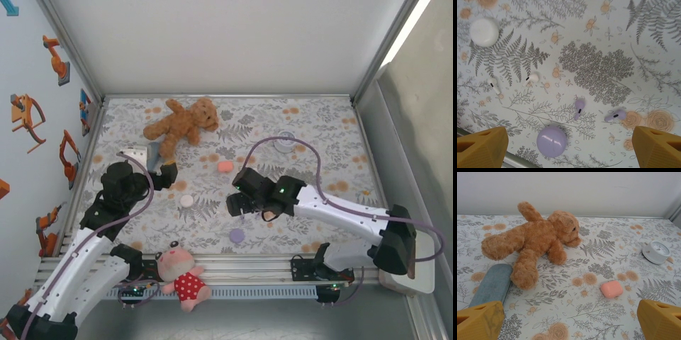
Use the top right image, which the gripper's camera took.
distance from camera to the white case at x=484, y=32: 23.6 centimeters
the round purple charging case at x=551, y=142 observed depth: 21.5 centimeters
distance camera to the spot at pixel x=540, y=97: 23.9 centimeters
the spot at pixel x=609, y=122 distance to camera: 22.1 centimeters
